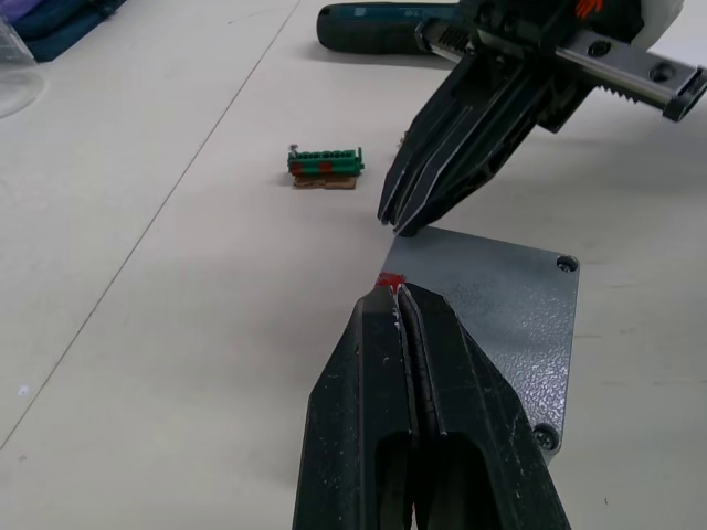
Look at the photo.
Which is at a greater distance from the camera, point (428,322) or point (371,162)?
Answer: Point (371,162)
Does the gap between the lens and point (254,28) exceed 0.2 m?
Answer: Yes
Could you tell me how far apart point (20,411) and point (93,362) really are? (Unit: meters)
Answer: 0.042 m
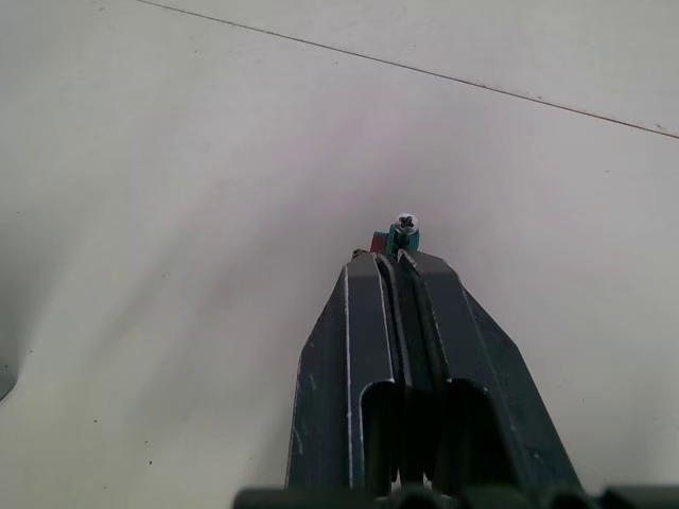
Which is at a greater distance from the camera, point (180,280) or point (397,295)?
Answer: Point (180,280)
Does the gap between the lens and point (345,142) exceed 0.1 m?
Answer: Yes
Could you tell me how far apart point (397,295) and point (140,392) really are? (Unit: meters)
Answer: 0.076 m
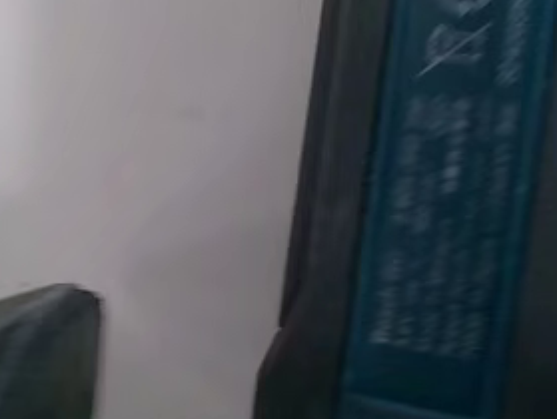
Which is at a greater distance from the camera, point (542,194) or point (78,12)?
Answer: Point (78,12)
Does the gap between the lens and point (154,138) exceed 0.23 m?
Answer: No
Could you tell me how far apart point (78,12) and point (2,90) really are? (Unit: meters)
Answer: 0.015 m
